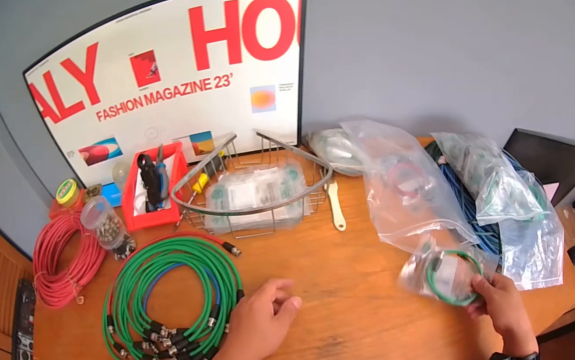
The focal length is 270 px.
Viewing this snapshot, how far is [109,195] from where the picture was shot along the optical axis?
579 millimetres

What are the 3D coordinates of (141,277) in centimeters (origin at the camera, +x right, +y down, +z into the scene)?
(-28.1, 16.6, 42.8)

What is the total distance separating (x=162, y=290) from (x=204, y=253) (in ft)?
0.352

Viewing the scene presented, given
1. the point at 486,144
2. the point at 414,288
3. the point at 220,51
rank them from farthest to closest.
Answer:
the point at 486,144, the point at 220,51, the point at 414,288

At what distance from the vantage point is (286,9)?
404mm

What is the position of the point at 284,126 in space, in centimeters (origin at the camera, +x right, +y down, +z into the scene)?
(-0.8, -12.0, 59.5)

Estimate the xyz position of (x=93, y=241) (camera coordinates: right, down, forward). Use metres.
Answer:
(-0.393, 0.097, 0.424)

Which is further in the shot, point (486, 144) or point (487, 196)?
point (486, 144)

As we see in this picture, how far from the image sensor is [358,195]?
0.534 metres

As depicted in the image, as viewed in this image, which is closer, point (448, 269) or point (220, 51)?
point (448, 269)

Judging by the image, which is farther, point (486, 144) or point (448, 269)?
point (486, 144)

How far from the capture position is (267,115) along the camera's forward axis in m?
0.568

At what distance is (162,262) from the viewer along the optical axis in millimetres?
446

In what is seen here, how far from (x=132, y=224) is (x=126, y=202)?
46 millimetres

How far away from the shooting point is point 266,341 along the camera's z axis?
1.003 feet

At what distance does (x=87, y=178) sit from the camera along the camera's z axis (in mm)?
553

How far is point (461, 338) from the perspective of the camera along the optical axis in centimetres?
32.8

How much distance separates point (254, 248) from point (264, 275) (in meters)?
0.051

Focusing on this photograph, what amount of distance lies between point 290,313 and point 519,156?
1.054 m

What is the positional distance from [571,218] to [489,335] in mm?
2284

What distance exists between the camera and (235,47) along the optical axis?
0.442 meters

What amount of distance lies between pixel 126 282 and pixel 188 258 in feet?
0.466

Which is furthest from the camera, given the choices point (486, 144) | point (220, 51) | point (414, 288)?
point (486, 144)
